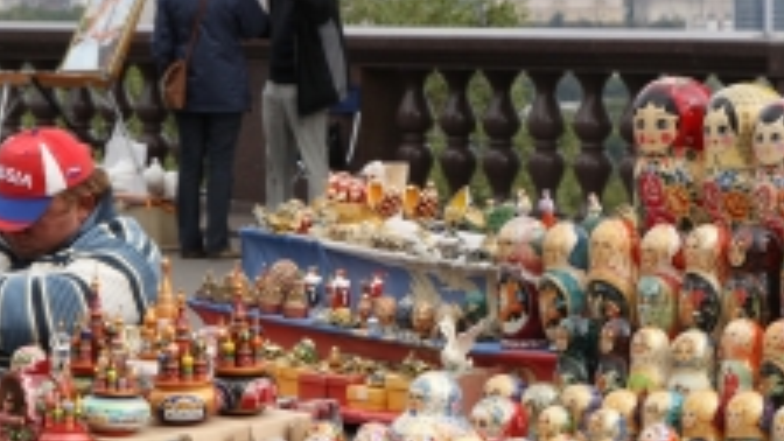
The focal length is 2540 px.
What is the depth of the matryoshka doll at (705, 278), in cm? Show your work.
Opposite edges: (705, 223), (700, 329)
Actual span ~ 23.6 cm
Span in pixels = sqrt((705 - 700)**2 + (329 - 223)**2) = 106 px
Depth = focal length * actual span / span in pixels = 2540 * 23.6 / 106 = 565.5 cm
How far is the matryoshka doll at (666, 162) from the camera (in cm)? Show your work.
Opposite edges: (668, 75), (654, 226)
Actual span ~ 34.5 cm
Span in pixels = sqrt((668 - 654)**2 + (226 - 75)**2) = 152 px
Depth = focal length * actual span / span in pixels = 2540 * 34.5 / 152 = 576.5 cm
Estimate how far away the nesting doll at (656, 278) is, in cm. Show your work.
Opposite edges: (663, 223), (654, 327)
Actual span ~ 23.6 cm
Span in pixels = sqrt((663 - 654)**2 + (327 - 223)**2) = 104 px
Depth = focal length * actual span / span in pixels = 2540 * 23.6 / 104 = 576.4 cm
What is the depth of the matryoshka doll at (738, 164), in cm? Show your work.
Opposite edges: (749, 81), (719, 225)
Actual span ~ 32.5 cm
Span in pixels = sqrt((749 - 719)**2 + (225 - 81)**2) = 147 px
Depth = focal length * actual span / span in pixels = 2540 * 32.5 / 147 = 561.6 cm
